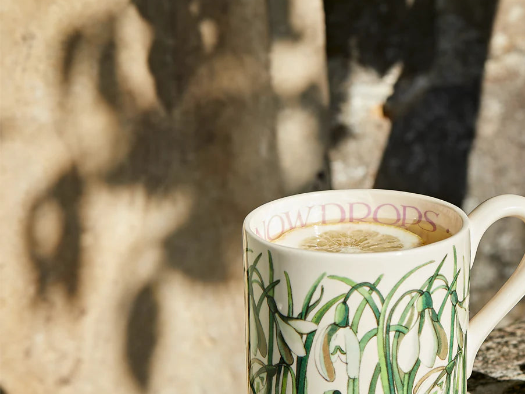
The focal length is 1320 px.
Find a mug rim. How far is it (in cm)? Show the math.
Location: (361, 254)
Edges: (242, 222), (468, 222)
Size in pixels = 468 - 242 = 226 px
Real size ~ 8.5 cm
Distance from the camera = focal length * real size / size in pixels = 1320 * 8.5 / 226 = 49.6 cm
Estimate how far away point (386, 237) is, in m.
0.51
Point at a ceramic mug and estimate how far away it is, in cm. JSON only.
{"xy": [370, 343], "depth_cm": 47.4}
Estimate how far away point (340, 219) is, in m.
0.53
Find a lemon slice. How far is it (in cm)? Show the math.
Location: (350, 237)
Edges: (277, 238), (421, 238)
Size in pixels = 421 - 277 = 144 px
Real size ~ 5.6 cm
Distance from the camera = focal length * real size / size in pixels = 1320 * 5.6 / 144 = 51.3 cm
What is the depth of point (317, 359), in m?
0.48
